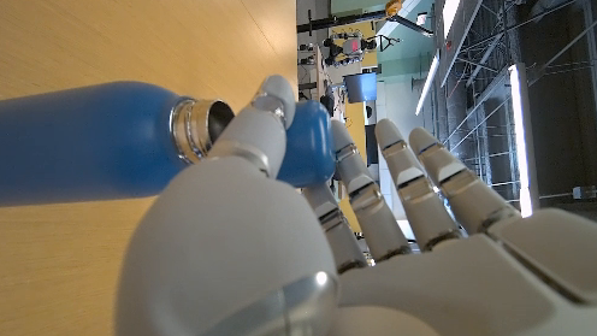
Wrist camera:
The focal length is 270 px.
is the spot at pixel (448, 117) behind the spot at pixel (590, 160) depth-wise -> Yep
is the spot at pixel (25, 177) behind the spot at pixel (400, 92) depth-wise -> Nope
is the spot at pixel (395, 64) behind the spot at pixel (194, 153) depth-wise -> Yep
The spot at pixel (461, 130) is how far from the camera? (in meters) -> It's 5.30 meters away.
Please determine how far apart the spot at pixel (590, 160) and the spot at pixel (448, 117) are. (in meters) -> The distance is about 2.40 meters.
